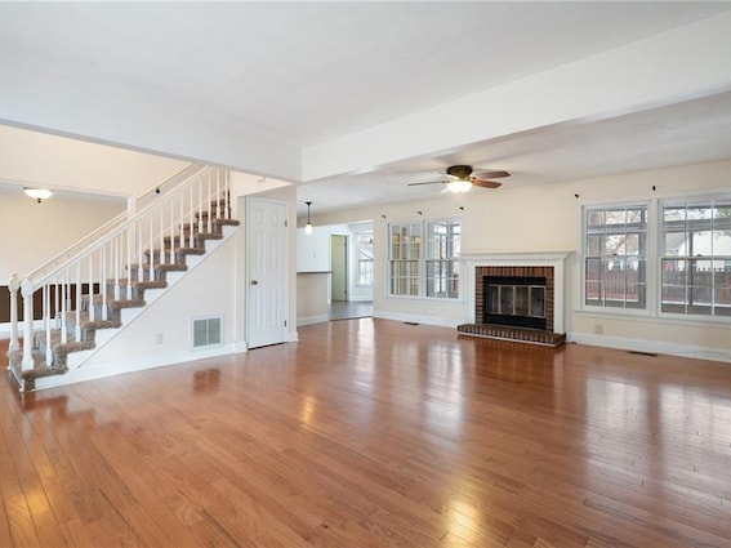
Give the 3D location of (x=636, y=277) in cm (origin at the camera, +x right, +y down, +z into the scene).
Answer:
(400, 6, 599)

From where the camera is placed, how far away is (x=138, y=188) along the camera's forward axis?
595 cm

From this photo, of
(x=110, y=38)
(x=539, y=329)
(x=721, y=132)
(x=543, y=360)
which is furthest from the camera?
(x=539, y=329)

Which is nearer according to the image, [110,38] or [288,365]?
[110,38]

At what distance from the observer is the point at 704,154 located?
4.96 m

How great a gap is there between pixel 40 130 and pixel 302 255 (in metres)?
9.23

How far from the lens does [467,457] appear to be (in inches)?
102

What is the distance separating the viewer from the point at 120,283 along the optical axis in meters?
4.52

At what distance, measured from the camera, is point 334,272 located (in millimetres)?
13347

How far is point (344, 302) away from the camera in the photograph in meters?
12.7

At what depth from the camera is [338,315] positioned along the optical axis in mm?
9308

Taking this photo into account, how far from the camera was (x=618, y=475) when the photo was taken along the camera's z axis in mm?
2402

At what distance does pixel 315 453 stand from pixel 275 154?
318 cm

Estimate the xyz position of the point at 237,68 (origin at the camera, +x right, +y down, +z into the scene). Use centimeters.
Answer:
(-91, -146, 275)

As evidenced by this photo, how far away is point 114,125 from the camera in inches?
123

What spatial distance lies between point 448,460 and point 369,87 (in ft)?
9.09

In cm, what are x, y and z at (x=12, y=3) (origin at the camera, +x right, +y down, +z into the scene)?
(-192, -147, 204)

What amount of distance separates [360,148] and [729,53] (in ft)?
8.98

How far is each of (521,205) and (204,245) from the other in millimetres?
5217

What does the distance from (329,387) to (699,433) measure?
2990 millimetres

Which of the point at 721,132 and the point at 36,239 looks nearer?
the point at 721,132

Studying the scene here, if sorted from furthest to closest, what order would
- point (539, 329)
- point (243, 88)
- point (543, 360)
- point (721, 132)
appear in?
point (539, 329) > point (543, 360) > point (721, 132) > point (243, 88)

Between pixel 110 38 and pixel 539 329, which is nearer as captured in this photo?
pixel 110 38
